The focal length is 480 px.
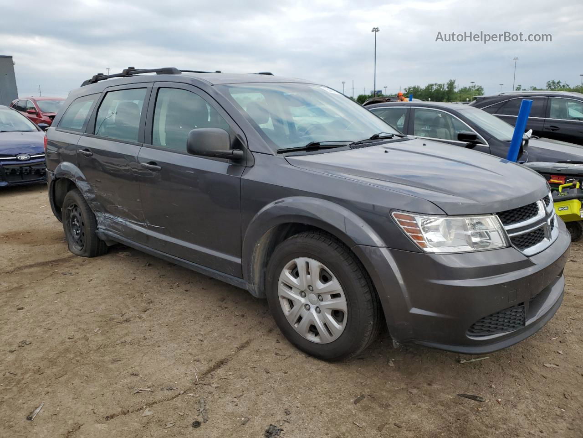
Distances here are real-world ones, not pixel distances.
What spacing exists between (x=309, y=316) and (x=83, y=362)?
146 cm

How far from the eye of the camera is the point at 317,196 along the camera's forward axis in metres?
2.77

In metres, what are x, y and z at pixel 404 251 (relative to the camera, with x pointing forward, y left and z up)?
(2.43, -0.57, -0.17)

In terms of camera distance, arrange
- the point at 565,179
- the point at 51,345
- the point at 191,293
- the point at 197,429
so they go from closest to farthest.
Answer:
the point at 197,429
the point at 51,345
the point at 191,293
the point at 565,179

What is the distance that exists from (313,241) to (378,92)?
146ft

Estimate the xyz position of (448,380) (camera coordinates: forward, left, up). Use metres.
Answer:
(2.78, -0.91, -0.94)

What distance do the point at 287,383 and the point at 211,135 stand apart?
1.57 meters

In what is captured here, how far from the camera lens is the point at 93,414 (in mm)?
2502

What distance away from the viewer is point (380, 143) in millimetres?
3568

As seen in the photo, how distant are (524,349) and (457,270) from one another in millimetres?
1156

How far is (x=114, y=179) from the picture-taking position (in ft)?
13.8

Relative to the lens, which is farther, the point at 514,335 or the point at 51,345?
the point at 51,345

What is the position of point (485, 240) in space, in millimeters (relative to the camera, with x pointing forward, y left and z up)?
(2436, -990, -108)

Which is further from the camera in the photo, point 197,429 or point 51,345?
point 51,345

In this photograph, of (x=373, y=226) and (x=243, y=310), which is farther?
(x=243, y=310)

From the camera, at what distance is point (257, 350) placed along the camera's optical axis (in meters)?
3.11

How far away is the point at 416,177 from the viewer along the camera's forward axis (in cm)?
269

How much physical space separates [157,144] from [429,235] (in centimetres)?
235

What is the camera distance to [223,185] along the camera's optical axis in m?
3.26

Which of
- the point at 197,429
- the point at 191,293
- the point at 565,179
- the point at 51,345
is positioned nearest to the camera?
the point at 197,429

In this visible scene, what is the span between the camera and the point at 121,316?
364 cm

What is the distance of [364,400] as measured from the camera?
259cm

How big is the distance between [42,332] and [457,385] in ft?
9.27
